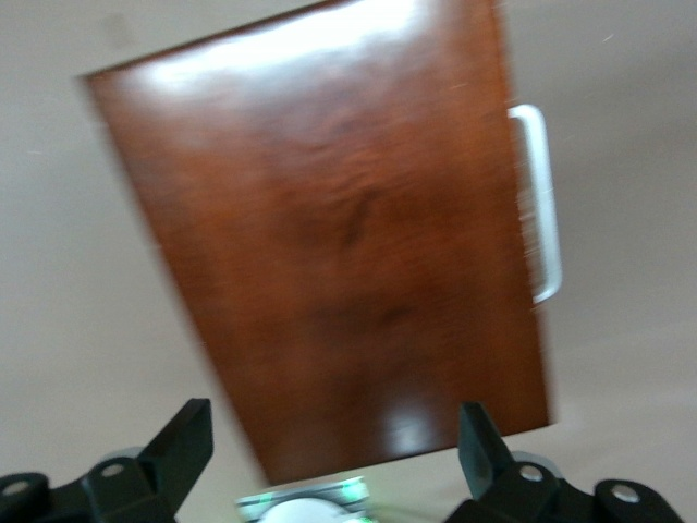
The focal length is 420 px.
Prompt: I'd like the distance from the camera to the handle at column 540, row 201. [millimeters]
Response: 488mm

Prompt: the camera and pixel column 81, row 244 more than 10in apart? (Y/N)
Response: Y

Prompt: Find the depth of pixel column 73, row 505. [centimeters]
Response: 10cm

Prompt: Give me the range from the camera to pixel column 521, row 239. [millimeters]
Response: 293mm

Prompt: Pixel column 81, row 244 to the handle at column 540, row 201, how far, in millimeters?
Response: 553mm

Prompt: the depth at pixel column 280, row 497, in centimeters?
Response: 65cm

